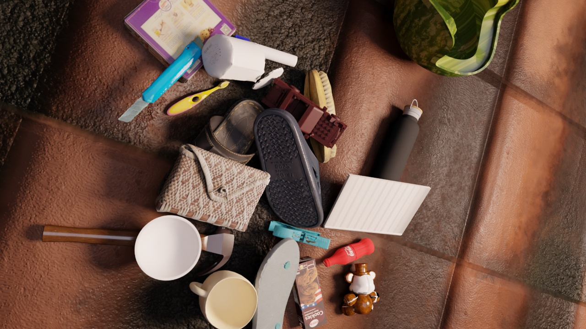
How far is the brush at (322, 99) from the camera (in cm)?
88.1
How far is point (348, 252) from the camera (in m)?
0.903
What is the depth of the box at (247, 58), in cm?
79.5
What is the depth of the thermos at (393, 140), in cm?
95.9
